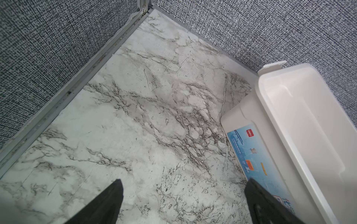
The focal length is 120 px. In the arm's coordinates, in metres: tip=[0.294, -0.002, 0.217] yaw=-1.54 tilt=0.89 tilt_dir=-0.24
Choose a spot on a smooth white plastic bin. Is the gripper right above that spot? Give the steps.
Smooth white plastic bin: at (299, 106)
Spot straight below the gripper: (152, 175)
Gap right in the picture ≈ 0.386 m
Gap up in the picture ≈ 0.162 m
Picture right, in the arm's axes = (cos(yaw), sin(yaw)) = (cos(-1.54), sin(-1.54)) = (0.031, -1.000)
Picture up, in the arm's axes = (-sin(yaw), cos(yaw)) = (1.000, 0.031)
Move = gap right * picture right + gap up * picture up = 0.386 * (0.031, -1.000) + 0.162 * (1.000, 0.031) = (0.174, -0.381) m
Goal = tip + move = (0.294, -0.002) + (0.174, -0.381) = (0.468, -0.383) m
Length of the move = sqrt(0.174^2 + (-0.381)^2) = 0.419 m
Lined up (within 0.02 m)? 0.419 >= 0.02, so no
